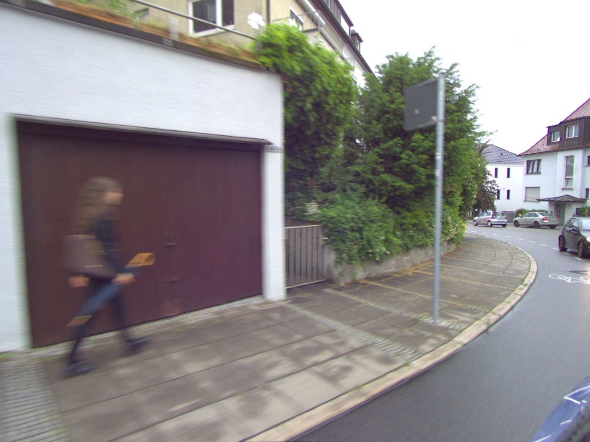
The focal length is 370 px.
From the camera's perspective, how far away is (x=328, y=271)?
677cm

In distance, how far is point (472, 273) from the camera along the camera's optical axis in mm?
8751

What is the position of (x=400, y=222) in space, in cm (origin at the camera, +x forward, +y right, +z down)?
(845, 241, 4)

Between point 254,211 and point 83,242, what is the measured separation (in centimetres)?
266

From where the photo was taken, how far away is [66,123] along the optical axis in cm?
347

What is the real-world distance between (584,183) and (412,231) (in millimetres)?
36821

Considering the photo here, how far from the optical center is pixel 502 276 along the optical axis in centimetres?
874

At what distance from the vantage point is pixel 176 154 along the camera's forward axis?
4466 mm

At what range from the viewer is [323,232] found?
6.80 meters

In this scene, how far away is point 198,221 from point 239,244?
71cm

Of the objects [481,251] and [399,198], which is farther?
[481,251]

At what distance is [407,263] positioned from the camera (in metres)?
9.02

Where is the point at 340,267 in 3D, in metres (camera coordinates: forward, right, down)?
(6.73, 0.83, 0.82)

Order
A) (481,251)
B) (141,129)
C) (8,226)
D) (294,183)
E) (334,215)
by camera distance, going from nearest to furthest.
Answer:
(8,226)
(141,129)
(334,215)
(294,183)
(481,251)

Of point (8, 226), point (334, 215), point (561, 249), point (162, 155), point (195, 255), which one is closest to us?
point (8, 226)

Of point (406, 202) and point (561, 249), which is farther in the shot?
point (561, 249)

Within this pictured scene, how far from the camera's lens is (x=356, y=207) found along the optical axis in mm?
6900

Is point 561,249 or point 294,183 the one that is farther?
point 561,249

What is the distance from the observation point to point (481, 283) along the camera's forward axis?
7.67 meters

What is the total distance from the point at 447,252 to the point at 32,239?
11.5 m

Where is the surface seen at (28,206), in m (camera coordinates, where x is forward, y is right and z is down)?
(3.51, -2.62, -0.14)

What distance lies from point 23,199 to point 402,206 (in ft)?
24.2

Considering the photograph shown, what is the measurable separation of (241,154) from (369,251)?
3.32 m
